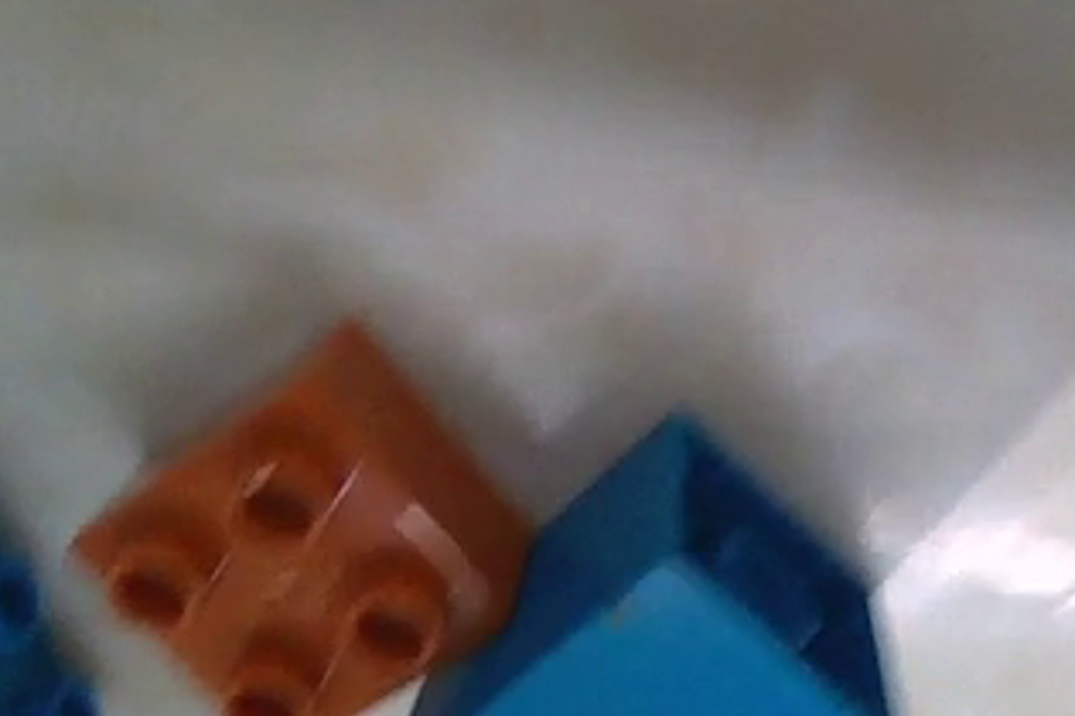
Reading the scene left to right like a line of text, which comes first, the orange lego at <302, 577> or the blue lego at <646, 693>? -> the orange lego
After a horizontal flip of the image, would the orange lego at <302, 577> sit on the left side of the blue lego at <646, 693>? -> no
